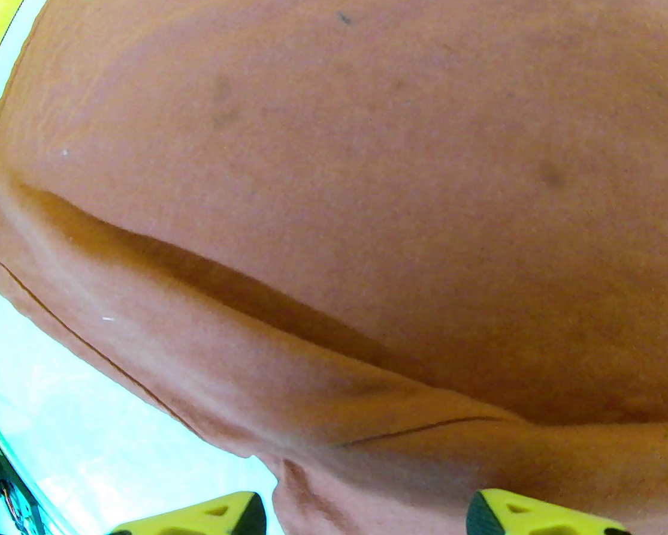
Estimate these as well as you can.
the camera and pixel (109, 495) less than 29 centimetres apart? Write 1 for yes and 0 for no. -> 1
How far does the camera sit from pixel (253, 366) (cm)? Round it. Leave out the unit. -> 12
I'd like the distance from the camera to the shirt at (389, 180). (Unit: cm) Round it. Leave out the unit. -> 12
